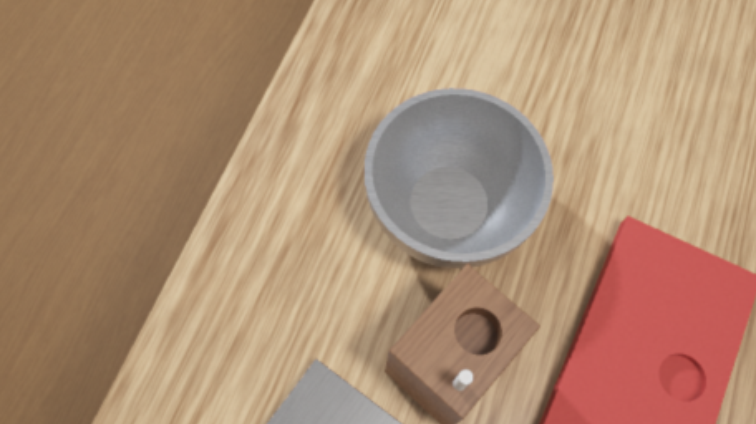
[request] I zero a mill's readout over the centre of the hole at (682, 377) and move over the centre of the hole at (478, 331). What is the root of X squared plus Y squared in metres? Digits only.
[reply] 0.13
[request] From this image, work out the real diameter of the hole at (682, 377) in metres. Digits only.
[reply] 0.03
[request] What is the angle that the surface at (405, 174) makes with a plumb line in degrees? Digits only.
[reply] 48
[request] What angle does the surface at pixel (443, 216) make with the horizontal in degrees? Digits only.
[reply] 0
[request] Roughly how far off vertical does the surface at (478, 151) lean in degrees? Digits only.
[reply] 43
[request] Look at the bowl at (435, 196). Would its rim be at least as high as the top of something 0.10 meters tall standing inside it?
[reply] no
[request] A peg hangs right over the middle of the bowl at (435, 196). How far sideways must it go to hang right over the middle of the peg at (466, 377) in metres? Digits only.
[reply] 0.13
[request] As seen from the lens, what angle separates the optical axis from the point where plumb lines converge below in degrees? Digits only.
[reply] 21
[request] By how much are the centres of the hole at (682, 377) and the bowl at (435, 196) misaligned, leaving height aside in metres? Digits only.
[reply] 0.18
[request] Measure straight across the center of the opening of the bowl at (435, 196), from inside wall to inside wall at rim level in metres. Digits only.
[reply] 0.11
